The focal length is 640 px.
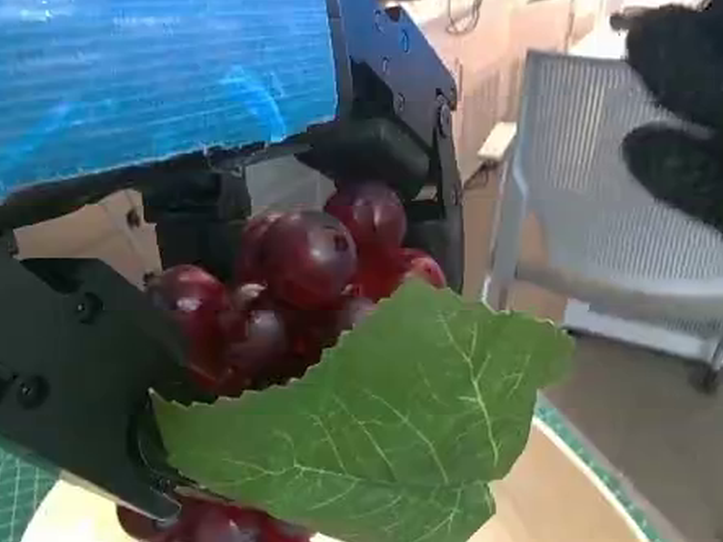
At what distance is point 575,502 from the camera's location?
10.80 inches

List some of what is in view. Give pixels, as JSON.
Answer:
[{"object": "grapes", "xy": [271, 355]}]

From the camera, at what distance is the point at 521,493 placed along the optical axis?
29.4 centimetres

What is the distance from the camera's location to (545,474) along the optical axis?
11.28 inches

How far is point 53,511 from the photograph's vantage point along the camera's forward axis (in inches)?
9.49
